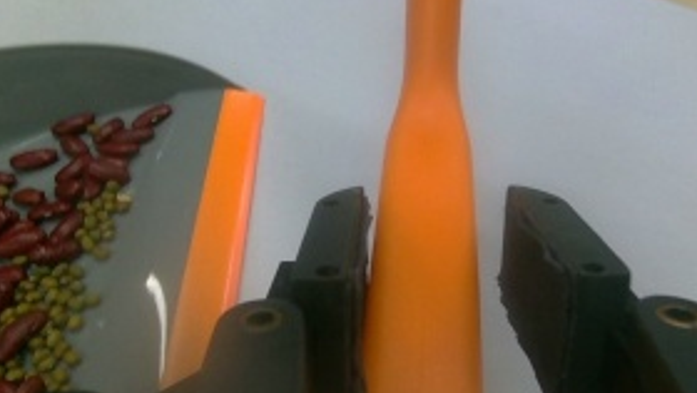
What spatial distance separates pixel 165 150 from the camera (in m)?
0.23

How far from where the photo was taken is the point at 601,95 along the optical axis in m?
0.24

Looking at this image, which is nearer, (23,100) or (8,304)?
(8,304)

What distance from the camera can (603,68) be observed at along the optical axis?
257mm

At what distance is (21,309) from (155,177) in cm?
6.4

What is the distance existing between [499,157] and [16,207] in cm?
18.5

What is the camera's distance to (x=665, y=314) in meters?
0.07

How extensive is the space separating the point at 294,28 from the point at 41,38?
4.92 inches

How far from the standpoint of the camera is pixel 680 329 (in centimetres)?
6.2

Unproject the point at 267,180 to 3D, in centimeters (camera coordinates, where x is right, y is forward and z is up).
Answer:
(-3.1, 21.4, 0.6)

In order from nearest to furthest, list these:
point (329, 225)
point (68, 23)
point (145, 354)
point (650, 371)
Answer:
point (650, 371) < point (329, 225) < point (145, 354) < point (68, 23)

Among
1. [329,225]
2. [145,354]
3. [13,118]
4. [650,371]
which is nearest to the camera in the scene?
[650,371]

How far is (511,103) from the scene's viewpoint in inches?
9.52

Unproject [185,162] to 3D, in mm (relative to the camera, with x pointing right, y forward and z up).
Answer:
(-64, 221, 13)

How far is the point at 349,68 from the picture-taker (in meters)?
0.26

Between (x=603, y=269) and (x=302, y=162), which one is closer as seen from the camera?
(x=603, y=269)

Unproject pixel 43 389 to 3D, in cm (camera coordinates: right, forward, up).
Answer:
(-8.7, 16.2, -5.6)

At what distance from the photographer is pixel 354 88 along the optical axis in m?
0.25

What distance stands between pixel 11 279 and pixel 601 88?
251 mm

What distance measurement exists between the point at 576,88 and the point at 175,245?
18.9 centimetres

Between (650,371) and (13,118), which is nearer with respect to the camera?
(650,371)

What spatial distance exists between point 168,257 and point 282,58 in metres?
0.12

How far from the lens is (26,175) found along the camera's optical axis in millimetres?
219
